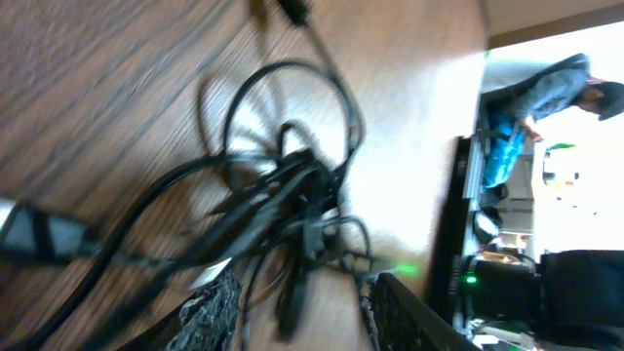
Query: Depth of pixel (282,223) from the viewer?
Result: 16.6 cm.
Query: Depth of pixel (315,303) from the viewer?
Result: 19.0 cm.
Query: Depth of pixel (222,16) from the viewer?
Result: 14.3 cm.
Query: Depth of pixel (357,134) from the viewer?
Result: 23.1 cm.
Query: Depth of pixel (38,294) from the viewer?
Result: 9.2 cm.
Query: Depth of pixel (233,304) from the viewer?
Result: 8.5 cm.
